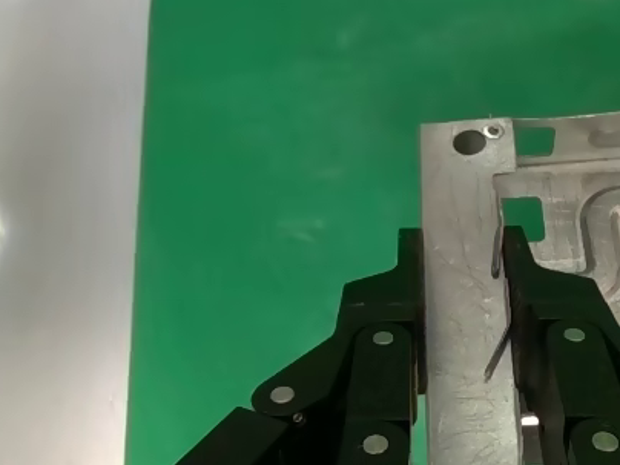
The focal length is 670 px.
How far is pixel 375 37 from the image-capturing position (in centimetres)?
26.3

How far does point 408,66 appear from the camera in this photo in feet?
0.832

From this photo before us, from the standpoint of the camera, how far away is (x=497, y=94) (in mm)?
237

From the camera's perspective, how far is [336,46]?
0.878 ft

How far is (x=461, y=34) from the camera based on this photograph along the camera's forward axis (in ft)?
0.819
